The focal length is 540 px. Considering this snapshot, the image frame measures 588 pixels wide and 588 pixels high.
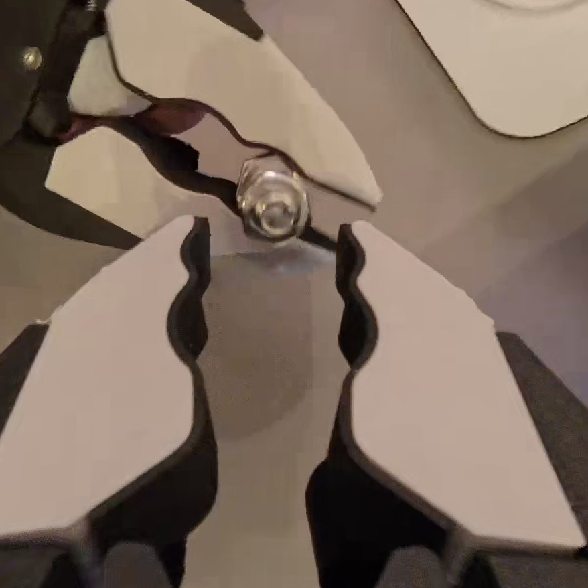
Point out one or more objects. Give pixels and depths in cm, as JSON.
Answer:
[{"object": "grey table", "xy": [498, 256], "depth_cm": 28.5}]

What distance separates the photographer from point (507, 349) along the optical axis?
0.09 meters

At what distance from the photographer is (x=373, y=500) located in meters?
0.07

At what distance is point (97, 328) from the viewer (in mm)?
89

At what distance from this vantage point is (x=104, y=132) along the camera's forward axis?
15.1 cm

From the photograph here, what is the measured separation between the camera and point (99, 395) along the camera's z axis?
7.8 cm

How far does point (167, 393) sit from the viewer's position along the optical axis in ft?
0.26
